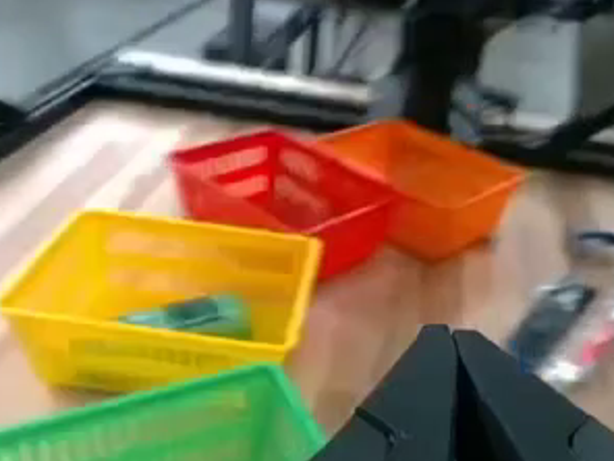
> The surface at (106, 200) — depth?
647 mm.
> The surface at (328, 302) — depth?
521 mm.
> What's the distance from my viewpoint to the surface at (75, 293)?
472 mm.
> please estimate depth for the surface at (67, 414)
312 mm.
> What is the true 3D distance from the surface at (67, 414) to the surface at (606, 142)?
728 mm.
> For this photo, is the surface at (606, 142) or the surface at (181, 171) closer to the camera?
The surface at (181, 171).
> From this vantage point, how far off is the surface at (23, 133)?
740 mm.
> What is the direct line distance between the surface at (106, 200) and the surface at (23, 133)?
161 mm.
